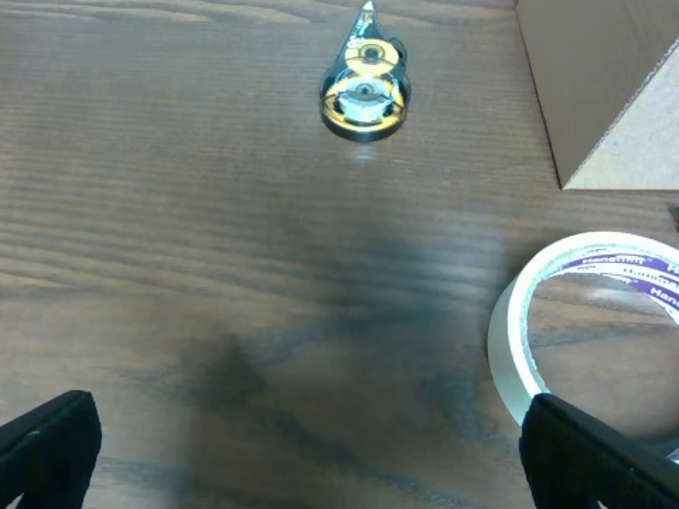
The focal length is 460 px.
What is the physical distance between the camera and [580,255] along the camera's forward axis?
186mm

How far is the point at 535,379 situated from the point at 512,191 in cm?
9.8

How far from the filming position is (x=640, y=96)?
16.9 cm

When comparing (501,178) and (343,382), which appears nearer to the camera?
(343,382)

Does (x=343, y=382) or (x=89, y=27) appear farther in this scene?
(x=89, y=27)

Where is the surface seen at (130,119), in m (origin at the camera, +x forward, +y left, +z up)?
(0.242, 0.114, 0.074)

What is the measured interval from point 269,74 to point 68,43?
0.129 metres

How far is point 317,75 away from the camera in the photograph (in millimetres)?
257

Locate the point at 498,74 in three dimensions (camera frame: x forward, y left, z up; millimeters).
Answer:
(260, -87, 100)

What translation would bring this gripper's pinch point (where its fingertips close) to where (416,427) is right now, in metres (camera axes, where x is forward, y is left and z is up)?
(0.081, -0.037, -0.032)

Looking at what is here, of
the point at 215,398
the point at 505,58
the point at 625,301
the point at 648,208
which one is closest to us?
the point at 215,398

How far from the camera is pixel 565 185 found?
0.222 m

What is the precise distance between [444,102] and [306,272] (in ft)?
0.402

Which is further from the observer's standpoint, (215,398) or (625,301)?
(625,301)

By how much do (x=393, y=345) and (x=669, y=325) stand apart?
0.370ft

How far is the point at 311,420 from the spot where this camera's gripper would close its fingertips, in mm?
87

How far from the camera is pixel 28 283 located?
19.8 cm

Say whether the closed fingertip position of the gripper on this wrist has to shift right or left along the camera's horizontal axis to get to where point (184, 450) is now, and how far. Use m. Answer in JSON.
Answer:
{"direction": "left", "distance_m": 0.051}

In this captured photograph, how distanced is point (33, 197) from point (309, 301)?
0.150 meters

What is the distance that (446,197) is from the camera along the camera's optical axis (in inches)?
8.77

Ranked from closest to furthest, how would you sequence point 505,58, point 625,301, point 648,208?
point 625,301, point 648,208, point 505,58

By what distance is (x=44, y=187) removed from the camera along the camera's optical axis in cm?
22.1

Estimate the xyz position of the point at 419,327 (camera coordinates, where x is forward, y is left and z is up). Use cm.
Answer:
(19.4, -3.3, -3.0)

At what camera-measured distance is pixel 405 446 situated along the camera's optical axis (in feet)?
0.569

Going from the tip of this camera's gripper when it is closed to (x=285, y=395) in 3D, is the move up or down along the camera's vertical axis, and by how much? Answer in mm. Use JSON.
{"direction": "down", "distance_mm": 22}

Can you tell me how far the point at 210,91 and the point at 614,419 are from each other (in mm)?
244

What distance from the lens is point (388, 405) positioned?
18.0cm
